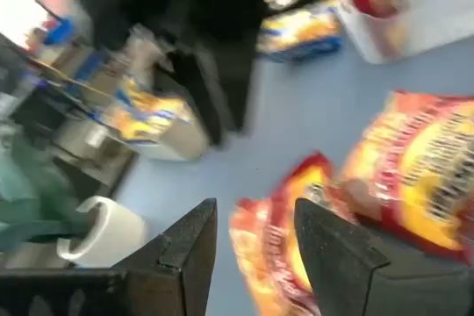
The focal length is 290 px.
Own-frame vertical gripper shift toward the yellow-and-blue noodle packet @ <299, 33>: up
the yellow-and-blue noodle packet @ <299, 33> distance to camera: 16.3 in
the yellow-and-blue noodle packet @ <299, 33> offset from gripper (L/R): 3.5 in right
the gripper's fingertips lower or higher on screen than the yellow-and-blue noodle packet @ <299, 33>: lower
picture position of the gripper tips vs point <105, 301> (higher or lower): higher
